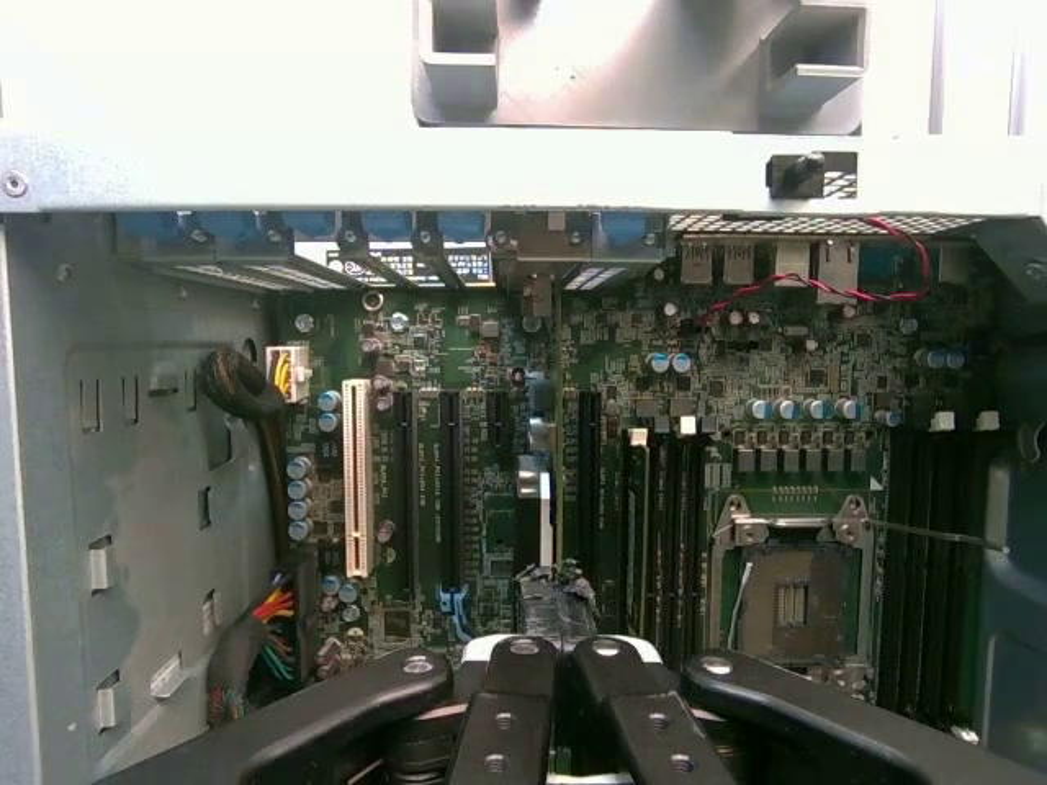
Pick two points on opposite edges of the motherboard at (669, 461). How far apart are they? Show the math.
True size ≈ 27.6 cm
Endpoints: (286, 446), (891, 471)
Size in pixels = √((891 − 286)² + (471 − 446)²) = 606 px
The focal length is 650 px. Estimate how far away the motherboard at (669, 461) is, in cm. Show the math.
Distance = focal length × true size ÷ size in pixels = 650 × 27.6 ÷ 606 = 29.6 cm
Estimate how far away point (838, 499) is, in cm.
29.6
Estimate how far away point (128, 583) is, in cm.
18.4
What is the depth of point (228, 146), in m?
0.133
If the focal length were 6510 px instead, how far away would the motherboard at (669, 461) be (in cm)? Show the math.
Distance = focal length × true size ÷ size in pixels = 6510 × 27.6 ÷ 606 = 296.5 cm
